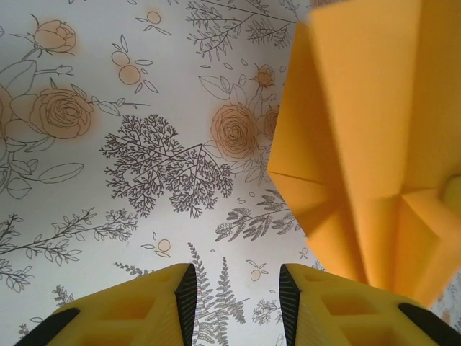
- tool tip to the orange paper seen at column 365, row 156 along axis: 2.3 in
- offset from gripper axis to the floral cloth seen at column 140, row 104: left: 2.2 in, then up: 1.4 in
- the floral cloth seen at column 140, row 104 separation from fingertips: 4.7 in
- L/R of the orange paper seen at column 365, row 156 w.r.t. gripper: right
